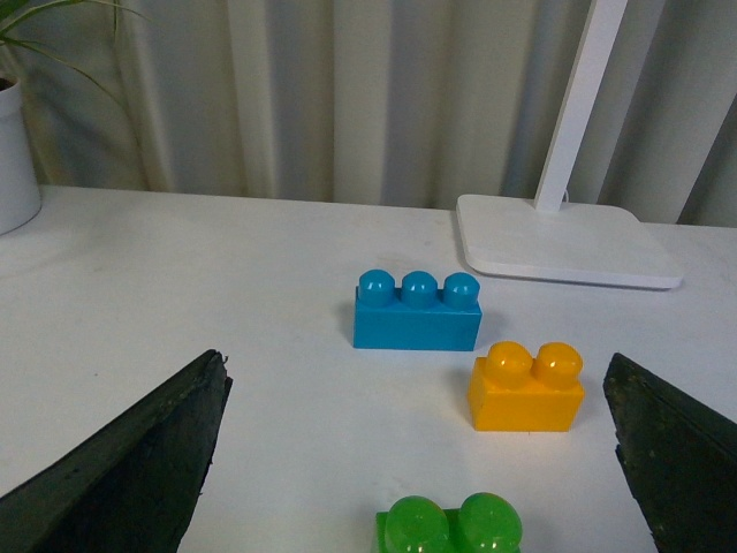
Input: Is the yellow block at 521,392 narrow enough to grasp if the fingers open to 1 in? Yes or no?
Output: No
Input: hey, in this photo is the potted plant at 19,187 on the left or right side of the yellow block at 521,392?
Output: Left
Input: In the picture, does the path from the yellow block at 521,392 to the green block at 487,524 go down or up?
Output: Down
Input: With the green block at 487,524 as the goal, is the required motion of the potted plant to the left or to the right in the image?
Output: Right
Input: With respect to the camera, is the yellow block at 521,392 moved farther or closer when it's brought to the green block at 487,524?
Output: Closer
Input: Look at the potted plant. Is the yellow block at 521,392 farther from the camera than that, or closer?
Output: Closer
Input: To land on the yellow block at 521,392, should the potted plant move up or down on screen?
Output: Down
